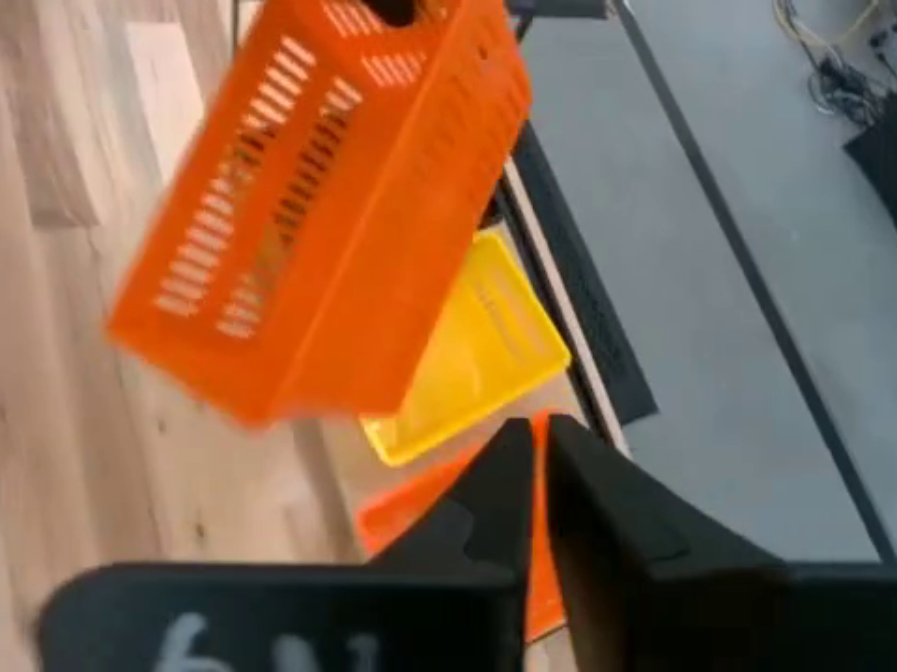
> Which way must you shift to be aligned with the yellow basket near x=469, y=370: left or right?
left
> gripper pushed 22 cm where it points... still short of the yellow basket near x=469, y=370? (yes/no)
yes
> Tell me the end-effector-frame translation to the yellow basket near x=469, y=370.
left 2.0 cm, then down 12.2 cm, then forward 31.5 cm
